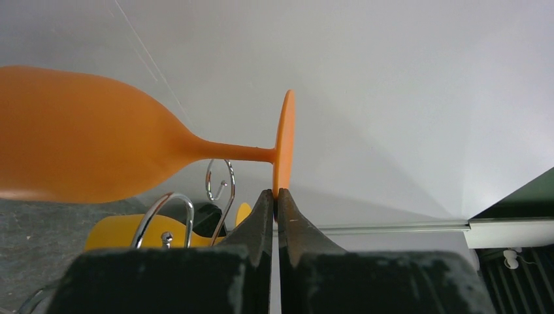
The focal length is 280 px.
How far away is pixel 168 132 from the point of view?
133mm

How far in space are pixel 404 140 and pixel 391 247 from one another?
0.546 meters

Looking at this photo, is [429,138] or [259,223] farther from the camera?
[429,138]

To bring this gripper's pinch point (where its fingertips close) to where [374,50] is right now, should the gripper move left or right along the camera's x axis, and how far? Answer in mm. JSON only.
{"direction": "right", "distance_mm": 111}

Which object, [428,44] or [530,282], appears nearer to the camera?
[428,44]

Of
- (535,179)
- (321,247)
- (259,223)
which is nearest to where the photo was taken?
(321,247)

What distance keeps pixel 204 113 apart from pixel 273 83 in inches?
4.74

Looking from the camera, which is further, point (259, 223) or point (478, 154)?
point (478, 154)

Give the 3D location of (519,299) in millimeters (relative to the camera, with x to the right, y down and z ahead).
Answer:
(1726, 1031, 2036)

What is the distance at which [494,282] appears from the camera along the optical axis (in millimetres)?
2229

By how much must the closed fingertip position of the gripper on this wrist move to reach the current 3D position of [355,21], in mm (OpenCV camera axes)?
(79, -161, 144)

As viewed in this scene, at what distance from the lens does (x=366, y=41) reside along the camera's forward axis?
0.318 m

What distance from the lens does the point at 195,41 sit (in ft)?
1.015

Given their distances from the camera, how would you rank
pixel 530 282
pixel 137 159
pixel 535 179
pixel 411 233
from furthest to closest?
1. pixel 530 282
2. pixel 411 233
3. pixel 535 179
4. pixel 137 159

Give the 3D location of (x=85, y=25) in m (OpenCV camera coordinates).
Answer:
(-0.203, -0.136, 0.289)

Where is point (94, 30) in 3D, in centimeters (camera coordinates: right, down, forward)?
(-19.6, -13.4, 29.3)

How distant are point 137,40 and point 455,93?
1.369ft

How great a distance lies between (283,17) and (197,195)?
0.511m

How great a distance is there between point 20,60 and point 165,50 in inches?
6.76

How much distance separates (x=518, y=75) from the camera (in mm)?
370

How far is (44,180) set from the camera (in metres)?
0.116

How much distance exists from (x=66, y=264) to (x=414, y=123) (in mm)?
624

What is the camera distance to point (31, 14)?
277 millimetres

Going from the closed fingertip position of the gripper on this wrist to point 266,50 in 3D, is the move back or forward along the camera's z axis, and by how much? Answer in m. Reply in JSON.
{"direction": "forward", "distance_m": 0.176}

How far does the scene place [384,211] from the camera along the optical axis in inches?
32.62

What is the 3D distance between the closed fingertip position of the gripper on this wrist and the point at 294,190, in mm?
533

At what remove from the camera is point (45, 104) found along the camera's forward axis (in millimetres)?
114
